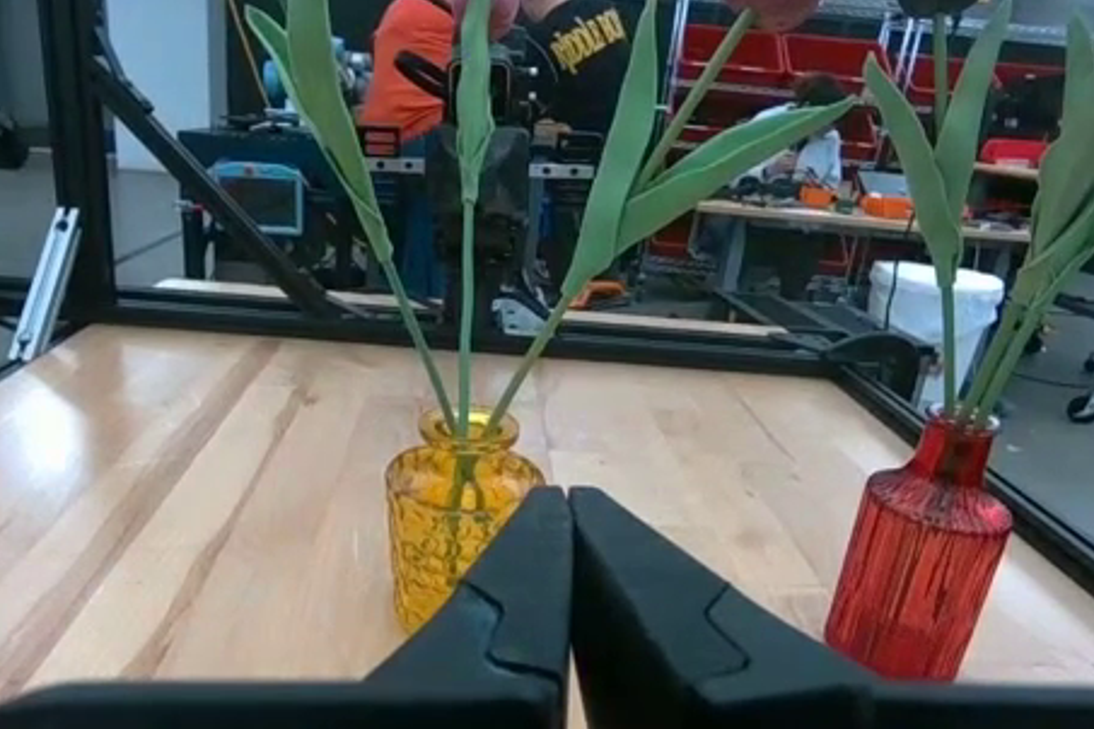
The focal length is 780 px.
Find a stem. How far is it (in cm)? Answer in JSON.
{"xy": [643, 184], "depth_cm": 28.7}
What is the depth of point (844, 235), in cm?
316.4
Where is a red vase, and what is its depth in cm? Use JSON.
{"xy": [933, 525], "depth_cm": 32.8}
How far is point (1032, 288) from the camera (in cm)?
28.7
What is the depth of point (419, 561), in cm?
33.7
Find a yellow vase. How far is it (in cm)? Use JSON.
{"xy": [460, 481], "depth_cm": 33.5}
